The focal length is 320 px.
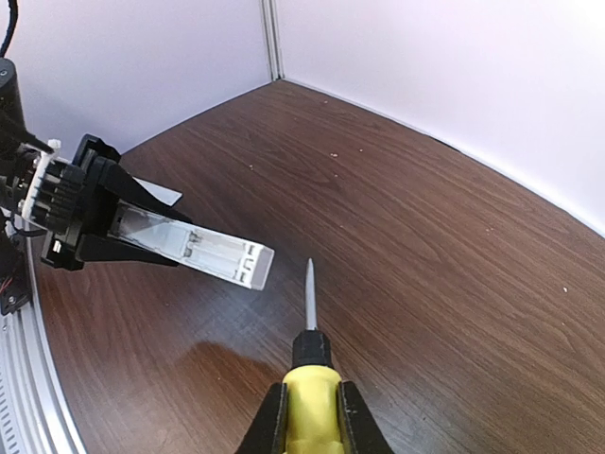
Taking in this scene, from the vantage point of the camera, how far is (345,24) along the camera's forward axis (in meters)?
0.583

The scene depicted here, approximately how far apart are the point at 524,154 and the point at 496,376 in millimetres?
372

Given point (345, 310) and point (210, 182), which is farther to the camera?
point (210, 182)

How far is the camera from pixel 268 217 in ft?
1.446

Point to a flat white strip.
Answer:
[157, 192]

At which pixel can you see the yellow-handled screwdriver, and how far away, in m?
(309, 374), 0.088 m

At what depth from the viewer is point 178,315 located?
13.47 inches

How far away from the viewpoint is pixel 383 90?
0.611m

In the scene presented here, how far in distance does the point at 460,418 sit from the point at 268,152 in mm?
485

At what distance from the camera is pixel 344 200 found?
455 millimetres

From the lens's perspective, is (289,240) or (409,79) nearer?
(289,240)

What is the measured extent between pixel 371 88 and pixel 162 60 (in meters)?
0.471

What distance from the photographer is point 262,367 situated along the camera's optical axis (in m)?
0.297

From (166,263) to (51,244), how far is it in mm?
92

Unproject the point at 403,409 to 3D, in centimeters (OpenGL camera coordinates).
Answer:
(9.0, -17.2, -25.8)

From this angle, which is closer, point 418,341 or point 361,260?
point 418,341

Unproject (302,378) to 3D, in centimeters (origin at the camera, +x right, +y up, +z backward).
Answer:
(-0.1, -4.5, -8.7)

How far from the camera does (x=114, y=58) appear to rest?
1.726 ft

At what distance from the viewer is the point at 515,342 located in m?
0.285
